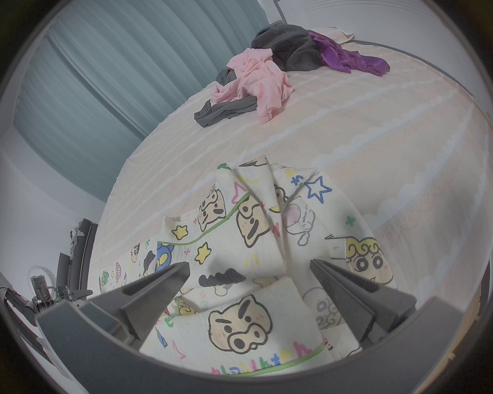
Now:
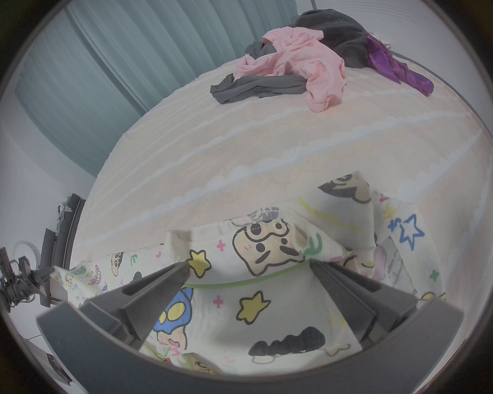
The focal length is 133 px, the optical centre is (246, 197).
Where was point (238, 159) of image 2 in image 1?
[211, 167]
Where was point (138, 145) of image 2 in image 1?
[144, 167]
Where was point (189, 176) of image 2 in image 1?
[182, 183]
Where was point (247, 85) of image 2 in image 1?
[218, 110]
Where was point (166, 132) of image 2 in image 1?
[165, 155]
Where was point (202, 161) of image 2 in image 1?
[190, 173]
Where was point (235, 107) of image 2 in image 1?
[212, 130]
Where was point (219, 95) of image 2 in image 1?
[201, 121]
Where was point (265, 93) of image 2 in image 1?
[232, 114]
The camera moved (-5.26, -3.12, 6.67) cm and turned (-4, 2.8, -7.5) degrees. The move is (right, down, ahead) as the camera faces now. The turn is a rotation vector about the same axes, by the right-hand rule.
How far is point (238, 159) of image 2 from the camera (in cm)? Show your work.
Match in image 1: (211, 167)
Lens distortion: small
Corrected for the turn = (211, 167) rotated by (4, -2.8, 7.5) degrees = (208, 152)
Shift in x = 208 - 238 = -30 px
Pixels from centre = 208 - 246 = -38 px
Depth = (focal length × move right - pixels from centre × move ahead) / shift = (133 × (-5.26) - (-38) × 6.67) / (-30) = (-699.58 - (-253.46)) / (-30) = -446.12 / (-30) = 14.9 cm
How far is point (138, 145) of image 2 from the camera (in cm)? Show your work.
Match in image 1: (144, 167)
Lens distortion: too large to triangulate
Depth by eye ≈ 36.1 cm
